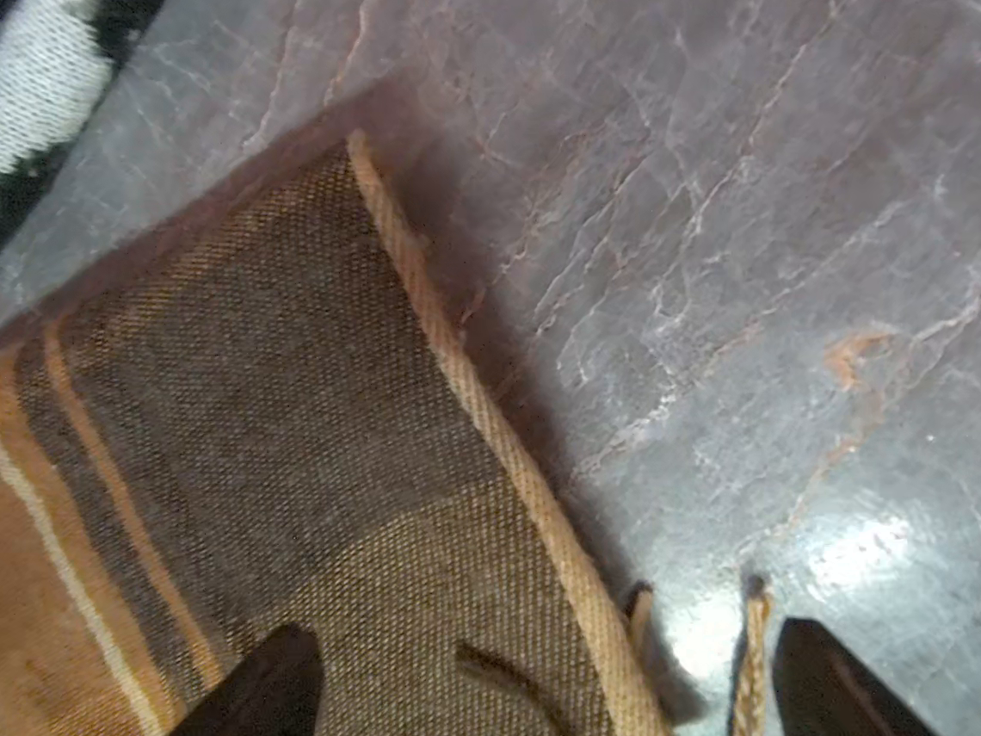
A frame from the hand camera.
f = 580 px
The axial distance from the jaws to the brown plaid cloth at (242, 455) is 74 millimeters.
The left/right displacement of the brown plaid cloth relative to the tool tip is 89 millimeters left.
